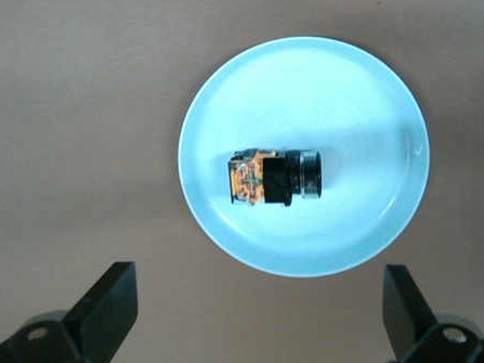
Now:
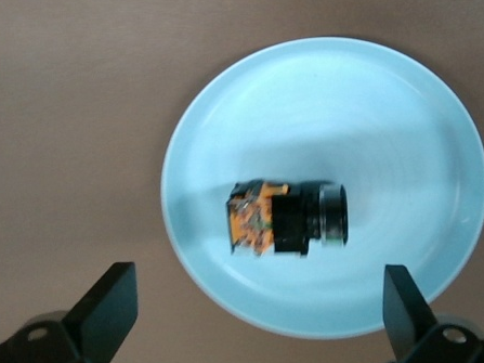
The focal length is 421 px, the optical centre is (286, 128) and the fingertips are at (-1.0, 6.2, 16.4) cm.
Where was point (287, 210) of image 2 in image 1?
[275, 169]
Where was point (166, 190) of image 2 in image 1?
[181, 155]
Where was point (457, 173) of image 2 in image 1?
[407, 146]
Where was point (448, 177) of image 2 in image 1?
[401, 149]
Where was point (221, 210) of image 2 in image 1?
[224, 170]
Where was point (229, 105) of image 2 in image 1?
[231, 89]
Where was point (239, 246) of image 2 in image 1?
[238, 198]
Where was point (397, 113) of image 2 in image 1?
[361, 97]
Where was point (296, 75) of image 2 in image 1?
[284, 66]
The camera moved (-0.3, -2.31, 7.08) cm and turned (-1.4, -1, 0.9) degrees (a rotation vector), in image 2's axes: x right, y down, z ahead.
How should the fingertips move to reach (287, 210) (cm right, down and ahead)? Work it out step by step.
Match in image 1: (275, 169)
Lens distortion: small
Without the rotation = (275, 169) rotated by (1.4, 1, -0.9) degrees = (283, 159)
Parallax in y = 159 - 210 = -51 px
Pixels from centre = 159 - 128 = 31 px
Depth = (focal length * move down - pixels from centre * move ahead) / parallax = (421 * (-2.31) - 31 * 7.08) / (-51) = (-972.51 - 219.48) / (-51) = -1191.99 / (-51) = 23.4 cm
Right of the camera = (x - centre x) * depth / focal length = (287 - 286) * 23.4 / 421 = 0.1 cm
Down from the camera = (y - centre y) * depth / focal length = (210 - 128) * 23.4 / 421 = 4.6 cm
Offset = (right, down, depth) - fingertips = (0.1, 4.6, 23.4) - (-1.0, 6.2, 16.4) = (1.1, -1.6, 7.0) cm
Would the fingertips close on that exact spot? no
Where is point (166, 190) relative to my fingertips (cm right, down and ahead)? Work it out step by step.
Match in image 1: (181, 155)
Lens distortion: small
Without the rotation = (181, 155) rotated by (1.4, 1, -0.9) degrees = (189, 146)
Parallax in y = 146 - 190 = -44 px
Pixels from centre = 146 - 128 = 18 px
Depth = (focal length * move down - pixels from centre * move ahead) / parallax = (421 * (-2.31) - 18 * 7.08) / (-44) = (-972.51 - 127.44) / (-44) = -1099.95 / (-44) = 25.0 cm
Right of the camera = (x - centre x) * depth / focal length = (166 - 286) * 25.0 / 421 = -7.1 cm
Down from the camera = (y - centre y) * depth / focal length = (190 - 128) * 25.0 / 421 = 3.7 cm
Offset = (right, down, depth) - fingertips = (-7.1, 3.7, 25.0) - (-1.0, 6.2, 16.4) = (-6.1, -2.5, 8.6) cm
Would the fingertips close on that exact spot? no
